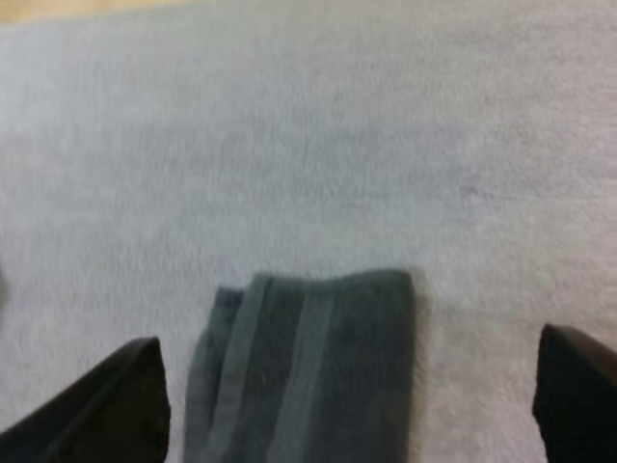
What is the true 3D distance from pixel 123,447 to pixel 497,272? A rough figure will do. 29 centimeters
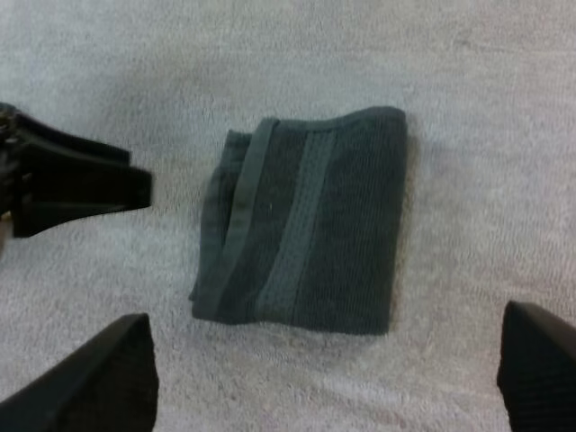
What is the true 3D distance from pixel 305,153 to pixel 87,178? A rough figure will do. 16 centimeters
